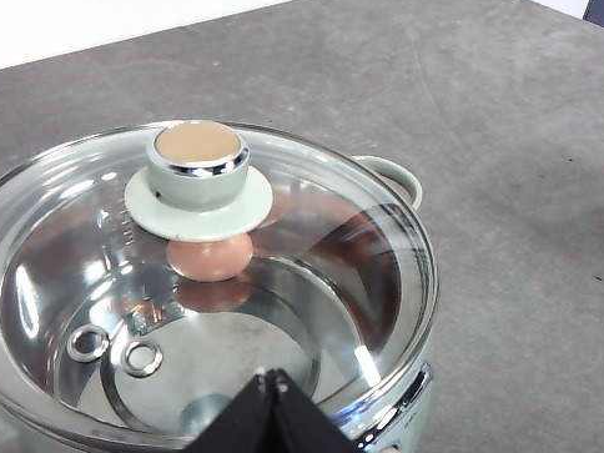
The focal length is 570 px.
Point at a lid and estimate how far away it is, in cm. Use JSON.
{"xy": [82, 310], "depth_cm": 32.4}
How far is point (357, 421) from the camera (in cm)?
22.9
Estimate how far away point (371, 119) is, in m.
0.666
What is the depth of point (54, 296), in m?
0.312
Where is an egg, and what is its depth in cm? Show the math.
Pixel: (202, 261)
Edges: (170, 263), (251, 255)
Apparent size = √((251 − 170)² + (263 − 255)²) = 81 px
Real size ≈ 4.2 cm
Distance = focal length × real size / apparent size = 570 × 4.2 / 81 = 29.6 cm
